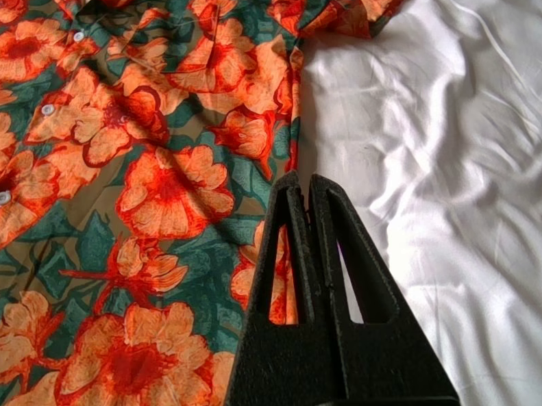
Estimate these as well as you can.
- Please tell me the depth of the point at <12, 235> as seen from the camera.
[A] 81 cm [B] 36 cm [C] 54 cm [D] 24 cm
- [B] 36 cm
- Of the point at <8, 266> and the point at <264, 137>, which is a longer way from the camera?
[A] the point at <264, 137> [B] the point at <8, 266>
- [A] the point at <264, 137>
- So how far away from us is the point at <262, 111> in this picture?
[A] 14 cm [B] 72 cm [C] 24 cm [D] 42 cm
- [D] 42 cm
